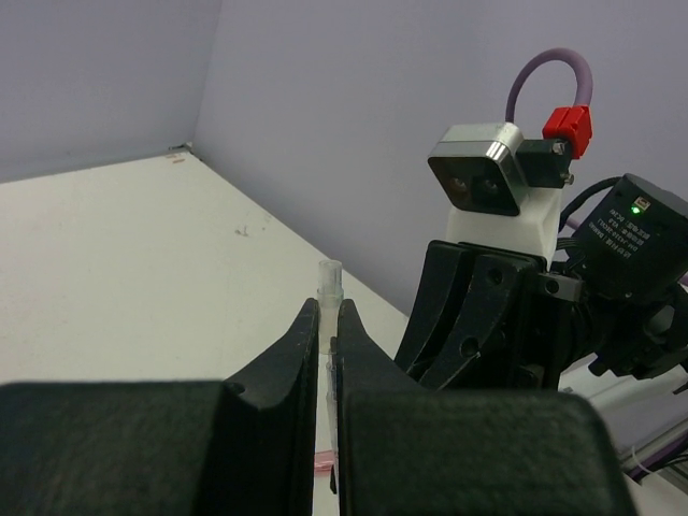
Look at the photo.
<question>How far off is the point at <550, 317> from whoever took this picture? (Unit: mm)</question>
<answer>Estimated at 192 mm.</answer>
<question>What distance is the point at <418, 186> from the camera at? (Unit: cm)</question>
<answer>Its depth is about 71.8 cm.</answer>
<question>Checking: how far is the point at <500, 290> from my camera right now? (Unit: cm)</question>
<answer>The camera is 18.2 cm from the point at <500, 290>.</answer>
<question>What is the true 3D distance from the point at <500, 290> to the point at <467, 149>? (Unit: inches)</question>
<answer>roughly 2.6 in</answer>
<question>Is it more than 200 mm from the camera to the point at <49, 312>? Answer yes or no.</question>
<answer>yes</answer>
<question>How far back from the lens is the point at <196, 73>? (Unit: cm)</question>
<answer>Its depth is about 83.0 cm.</answer>
